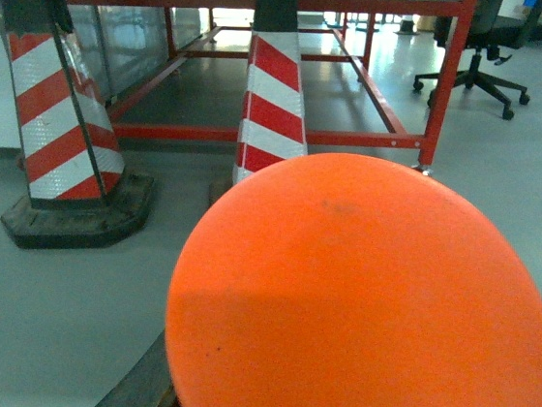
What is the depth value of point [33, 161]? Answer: 97.9 cm
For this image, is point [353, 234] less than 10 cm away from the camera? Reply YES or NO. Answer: YES
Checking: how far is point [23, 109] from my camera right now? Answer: 92.2 cm
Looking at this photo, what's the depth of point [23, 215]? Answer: 103.3 cm
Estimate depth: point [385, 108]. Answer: 160.7 cm
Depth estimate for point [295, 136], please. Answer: 100.6 cm
